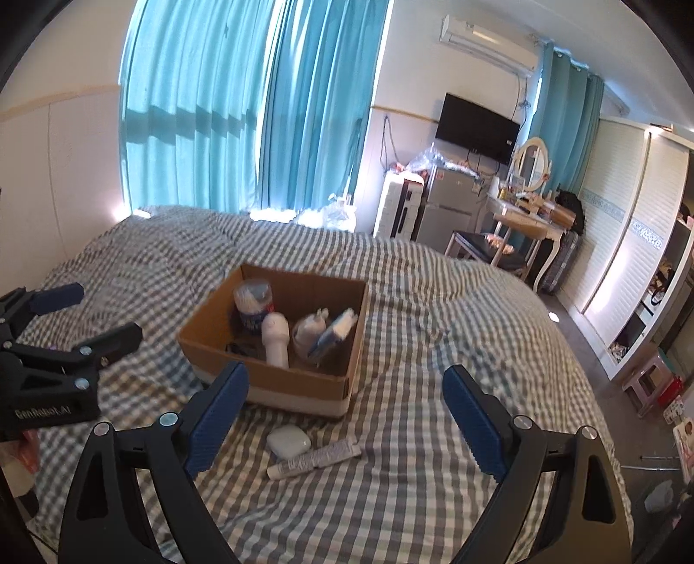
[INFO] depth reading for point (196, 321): 315 millimetres
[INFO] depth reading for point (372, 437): 277 millimetres
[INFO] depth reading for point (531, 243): 2213 millimetres
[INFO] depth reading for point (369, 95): 1809 millimetres
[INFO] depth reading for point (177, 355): 352 millimetres
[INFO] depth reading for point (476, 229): 2036 millimetres
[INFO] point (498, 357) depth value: 386 millimetres
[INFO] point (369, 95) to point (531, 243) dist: 2079 millimetres
